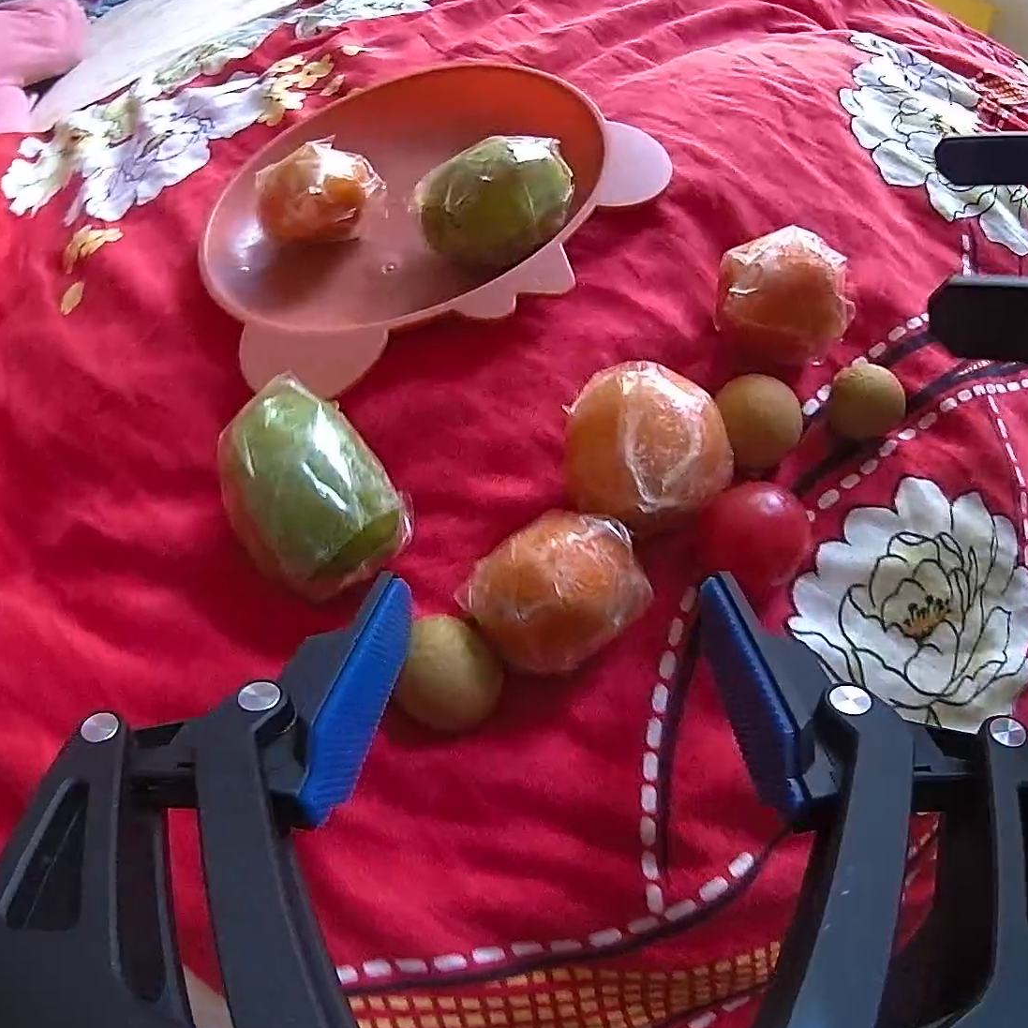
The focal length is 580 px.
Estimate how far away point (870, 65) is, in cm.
22.4
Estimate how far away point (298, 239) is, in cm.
17.8
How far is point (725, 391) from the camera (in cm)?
14.9
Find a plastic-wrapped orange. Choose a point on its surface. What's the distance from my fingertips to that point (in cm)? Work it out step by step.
Where the fingertips would meet: at (550, 597), depth ≈ 13.1 cm
Plastic-wrapped orange: at (558, 590), depth ≈ 11.4 cm
Forward = object depth - fingertip depth = 11.4 - 13.1 = -1.7 cm
Right of the fingertips ≈ 0.2 cm
Down from the fingertips ≈ -0.6 cm
Straight-line distance = √(forward² + right² + down²) = √((-1.7)² + 0.2² + (-0.6)²) = 1.8 cm
